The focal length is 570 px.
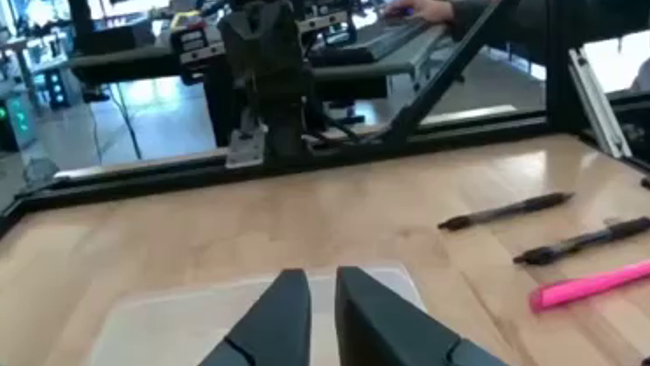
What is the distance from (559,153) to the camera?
710mm

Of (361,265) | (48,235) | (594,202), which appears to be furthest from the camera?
(48,235)

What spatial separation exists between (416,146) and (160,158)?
392 millimetres

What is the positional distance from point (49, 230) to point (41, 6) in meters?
4.646

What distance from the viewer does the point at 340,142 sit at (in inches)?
30.90

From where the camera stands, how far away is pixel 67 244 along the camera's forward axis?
62.7 cm

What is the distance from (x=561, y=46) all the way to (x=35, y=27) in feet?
15.410

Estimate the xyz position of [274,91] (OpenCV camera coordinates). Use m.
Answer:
(-0.066, -0.115, 0.717)

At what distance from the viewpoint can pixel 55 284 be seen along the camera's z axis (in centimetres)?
53.5

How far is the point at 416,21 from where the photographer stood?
137.5 centimetres

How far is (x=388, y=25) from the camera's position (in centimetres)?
136.8

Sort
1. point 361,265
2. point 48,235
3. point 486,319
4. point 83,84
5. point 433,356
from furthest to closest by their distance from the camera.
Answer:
point 83,84, point 48,235, point 361,265, point 486,319, point 433,356

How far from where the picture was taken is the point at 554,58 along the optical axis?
752mm

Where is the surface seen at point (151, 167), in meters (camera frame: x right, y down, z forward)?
(-0.259, -0.024, 0.823)

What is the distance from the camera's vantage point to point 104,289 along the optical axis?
0.516 m

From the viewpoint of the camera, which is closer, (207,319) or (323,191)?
(207,319)

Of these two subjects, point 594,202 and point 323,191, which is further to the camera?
point 323,191

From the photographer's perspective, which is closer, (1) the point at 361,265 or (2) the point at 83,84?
(1) the point at 361,265

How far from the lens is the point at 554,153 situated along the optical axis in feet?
2.336

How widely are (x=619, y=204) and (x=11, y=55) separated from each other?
490.0cm

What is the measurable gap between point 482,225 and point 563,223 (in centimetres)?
6.9

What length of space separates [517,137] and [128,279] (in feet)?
1.721

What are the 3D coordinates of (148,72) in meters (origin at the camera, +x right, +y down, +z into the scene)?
(-0.389, -0.242, 1.210)
